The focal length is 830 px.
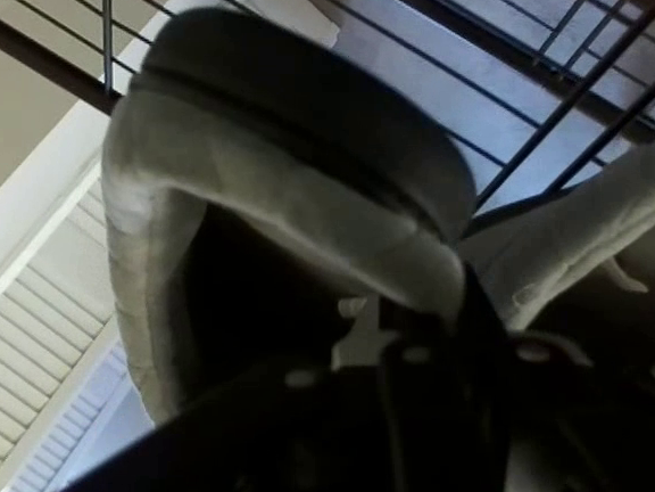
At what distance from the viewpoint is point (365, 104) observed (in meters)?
0.136

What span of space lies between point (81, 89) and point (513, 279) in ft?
0.889

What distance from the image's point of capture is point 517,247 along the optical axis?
0.286 metres

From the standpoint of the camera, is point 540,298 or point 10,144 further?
point 10,144

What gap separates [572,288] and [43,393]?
132.8 centimetres

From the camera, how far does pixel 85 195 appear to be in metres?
1.569

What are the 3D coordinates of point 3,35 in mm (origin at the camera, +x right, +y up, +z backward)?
(-176, 114, -440)

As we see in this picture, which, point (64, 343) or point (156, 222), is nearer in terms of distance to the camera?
point (156, 222)

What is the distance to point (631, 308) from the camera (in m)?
0.302

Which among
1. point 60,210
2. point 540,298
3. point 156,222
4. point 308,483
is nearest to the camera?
point 308,483

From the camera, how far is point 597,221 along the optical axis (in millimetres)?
255

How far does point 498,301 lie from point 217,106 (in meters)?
0.169

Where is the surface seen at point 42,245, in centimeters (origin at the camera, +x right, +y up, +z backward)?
(-52.4, 0.1, -150.5)

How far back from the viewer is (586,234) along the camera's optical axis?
0.258m

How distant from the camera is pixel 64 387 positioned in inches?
58.60

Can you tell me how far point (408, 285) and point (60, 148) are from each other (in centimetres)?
126.8

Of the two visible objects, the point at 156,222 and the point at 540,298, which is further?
the point at 540,298

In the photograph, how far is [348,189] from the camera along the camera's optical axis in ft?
0.438

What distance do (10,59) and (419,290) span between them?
4.154 feet

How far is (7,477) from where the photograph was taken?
4.602 ft

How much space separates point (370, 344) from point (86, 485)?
5.9 cm

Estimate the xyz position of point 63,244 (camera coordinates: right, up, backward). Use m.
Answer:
(-0.495, 0.004, -1.535)

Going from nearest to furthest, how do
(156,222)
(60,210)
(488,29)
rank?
(156,222) → (488,29) → (60,210)
